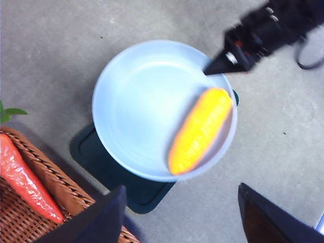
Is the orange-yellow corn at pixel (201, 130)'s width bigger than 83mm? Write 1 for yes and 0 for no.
0
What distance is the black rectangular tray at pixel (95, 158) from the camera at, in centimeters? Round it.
40cm
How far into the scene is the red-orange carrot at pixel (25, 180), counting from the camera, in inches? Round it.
13in
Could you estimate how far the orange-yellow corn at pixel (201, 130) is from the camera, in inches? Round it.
15in
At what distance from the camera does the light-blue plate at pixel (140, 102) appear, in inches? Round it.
16in
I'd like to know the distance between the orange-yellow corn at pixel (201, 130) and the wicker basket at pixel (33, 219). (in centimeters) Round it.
27cm
